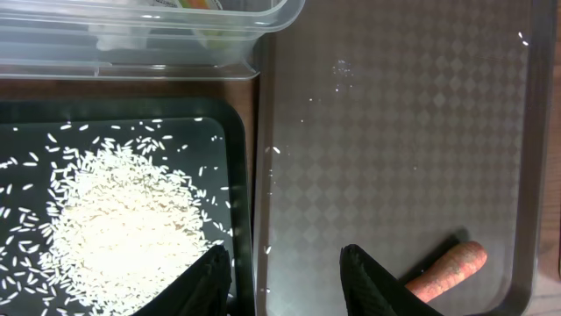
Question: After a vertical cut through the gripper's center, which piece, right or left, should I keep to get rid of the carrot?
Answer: Left.

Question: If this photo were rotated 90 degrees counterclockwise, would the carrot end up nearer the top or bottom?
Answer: Top.

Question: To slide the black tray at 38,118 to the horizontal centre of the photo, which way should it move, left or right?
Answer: Right.

